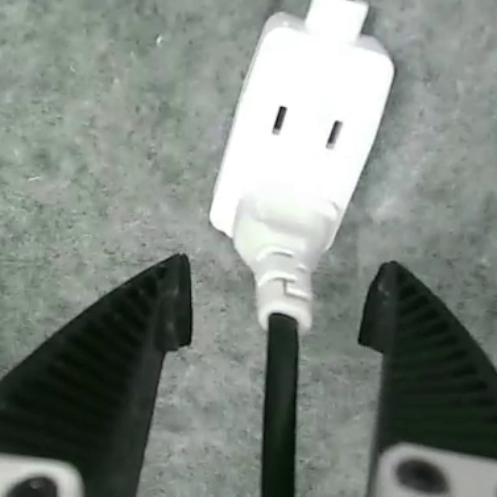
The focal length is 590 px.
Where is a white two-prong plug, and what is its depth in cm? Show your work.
Pixel: (317, 85)
Edges: (229, 136), (358, 178)
Size in the image = sqrt((358 - 229)**2 + (178 - 136)**2) = 136 px
Real size ~ 3.1 cm
Depth = focal length * real size / size in the image = 590 * 3.1 / 136 = 13.4 cm
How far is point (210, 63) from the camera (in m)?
0.139
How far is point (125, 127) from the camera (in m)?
0.148
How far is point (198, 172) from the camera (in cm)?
15.3
